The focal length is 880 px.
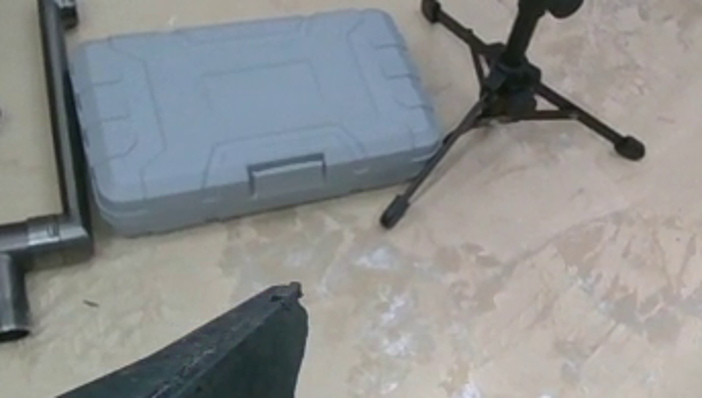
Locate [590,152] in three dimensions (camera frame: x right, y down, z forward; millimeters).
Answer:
(171, -33, 609)

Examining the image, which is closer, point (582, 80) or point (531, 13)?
point (531, 13)

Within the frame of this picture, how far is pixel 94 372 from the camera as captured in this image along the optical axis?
0.496 metres

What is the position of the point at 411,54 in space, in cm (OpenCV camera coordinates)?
(4.5, -10.5, 63.8)

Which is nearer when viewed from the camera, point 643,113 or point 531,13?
point 531,13

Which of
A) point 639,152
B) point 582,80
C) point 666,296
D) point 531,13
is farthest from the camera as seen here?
point 582,80

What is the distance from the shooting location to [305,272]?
1.763 feet

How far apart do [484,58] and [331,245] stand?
0.522 feet

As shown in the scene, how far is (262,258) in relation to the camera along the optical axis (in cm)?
54.0

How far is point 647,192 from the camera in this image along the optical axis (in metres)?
0.595

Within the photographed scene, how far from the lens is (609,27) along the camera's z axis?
679mm

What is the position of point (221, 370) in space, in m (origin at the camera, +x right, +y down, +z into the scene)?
(-0.015, 0.020, 0.112)

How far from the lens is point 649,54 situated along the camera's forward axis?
67.0cm

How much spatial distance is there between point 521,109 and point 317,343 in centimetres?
19.3

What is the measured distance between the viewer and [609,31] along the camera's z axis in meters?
0.677

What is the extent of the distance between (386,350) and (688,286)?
20.8 centimetres

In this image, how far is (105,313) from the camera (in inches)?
20.22

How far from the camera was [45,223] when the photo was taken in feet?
1.670

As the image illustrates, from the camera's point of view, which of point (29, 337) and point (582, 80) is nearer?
point (29, 337)

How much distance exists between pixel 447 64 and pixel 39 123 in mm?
263

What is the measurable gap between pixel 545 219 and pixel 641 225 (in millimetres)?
70

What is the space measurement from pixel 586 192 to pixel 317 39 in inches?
8.12

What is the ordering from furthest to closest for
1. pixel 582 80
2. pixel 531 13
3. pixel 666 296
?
1. pixel 582 80
2. pixel 666 296
3. pixel 531 13
